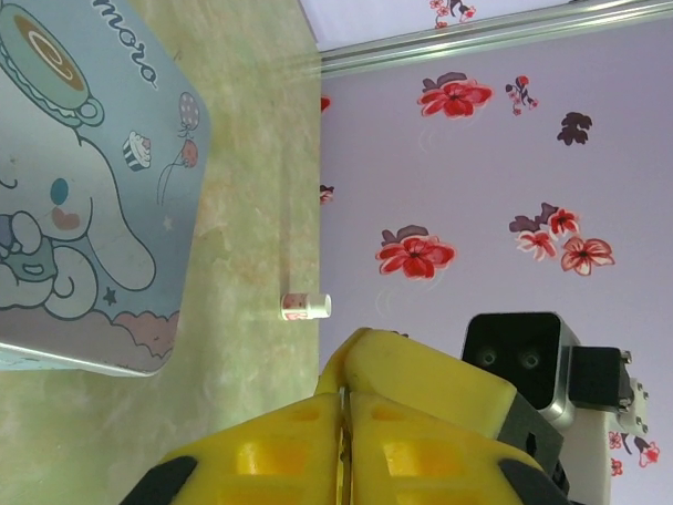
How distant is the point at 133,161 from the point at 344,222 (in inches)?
22.30

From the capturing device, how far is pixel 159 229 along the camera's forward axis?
170mm

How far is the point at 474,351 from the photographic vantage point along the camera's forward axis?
18.7 centimetres

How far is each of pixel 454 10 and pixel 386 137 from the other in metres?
0.22

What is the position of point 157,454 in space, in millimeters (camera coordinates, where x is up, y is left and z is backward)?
(-125, 111, -269)

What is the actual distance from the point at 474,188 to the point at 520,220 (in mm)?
85

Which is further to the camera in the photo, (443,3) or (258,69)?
(443,3)

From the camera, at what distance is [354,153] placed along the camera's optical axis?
74.4cm

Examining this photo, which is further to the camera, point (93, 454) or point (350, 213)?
point (350, 213)

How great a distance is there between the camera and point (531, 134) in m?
0.67

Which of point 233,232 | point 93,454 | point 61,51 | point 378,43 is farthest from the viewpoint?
point 378,43

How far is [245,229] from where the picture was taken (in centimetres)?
41.0

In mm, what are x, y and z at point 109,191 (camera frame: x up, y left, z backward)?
(21, 77, -146)

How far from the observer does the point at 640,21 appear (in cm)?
67.0

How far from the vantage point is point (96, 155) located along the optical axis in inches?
5.57

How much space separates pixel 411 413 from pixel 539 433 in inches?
2.16

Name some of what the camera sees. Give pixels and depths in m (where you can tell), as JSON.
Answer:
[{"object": "key", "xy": [342, 434]}, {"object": "small white tube", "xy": [304, 308], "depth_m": 0.473}]

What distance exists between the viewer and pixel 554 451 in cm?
11.7
